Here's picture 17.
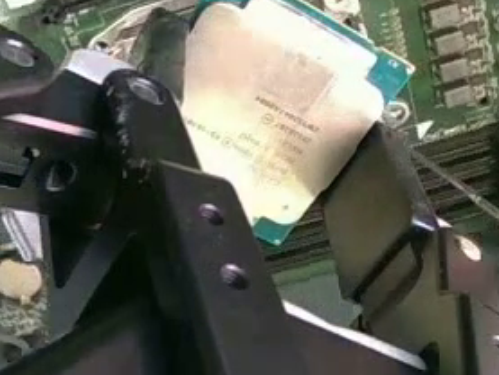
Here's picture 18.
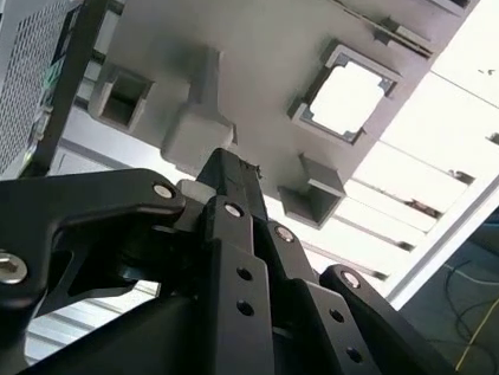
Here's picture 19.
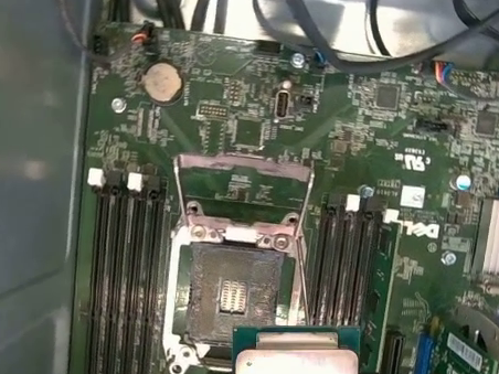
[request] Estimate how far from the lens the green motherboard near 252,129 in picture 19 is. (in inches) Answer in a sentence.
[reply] As far as I can tell, the green motherboard near 252,129 in picture 19 is 9.8in from the camera.
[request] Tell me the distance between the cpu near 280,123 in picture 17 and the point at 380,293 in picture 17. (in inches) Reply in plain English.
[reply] Straight-line distance, the cpu near 280,123 in picture 17 to the point at 380,293 in picture 17: 1.6in.
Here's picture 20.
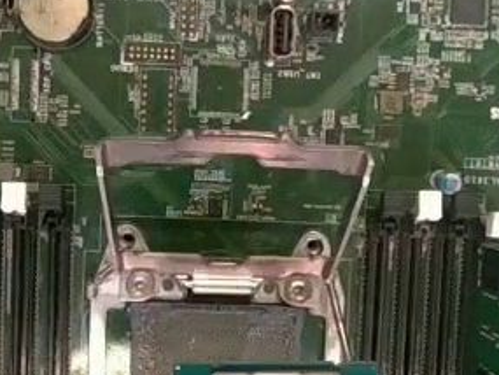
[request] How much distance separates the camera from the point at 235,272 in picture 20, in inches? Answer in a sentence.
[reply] The point at 235,272 in picture 20 sits 8.0in from the camera.
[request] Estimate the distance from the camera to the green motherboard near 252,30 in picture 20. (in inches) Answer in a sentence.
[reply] The green motherboard near 252,30 in picture 20 lies at roughly 8.2in from the camera.
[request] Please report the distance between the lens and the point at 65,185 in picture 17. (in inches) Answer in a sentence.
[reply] Relative to the camera, the point at 65,185 in picture 17 sits at a depth of 4.2in.
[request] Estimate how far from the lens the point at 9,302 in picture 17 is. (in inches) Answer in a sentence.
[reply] The distance from the camera to the point at 9,302 in picture 17 is 11.8in.
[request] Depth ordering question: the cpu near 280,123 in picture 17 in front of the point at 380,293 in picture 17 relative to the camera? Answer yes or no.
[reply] no
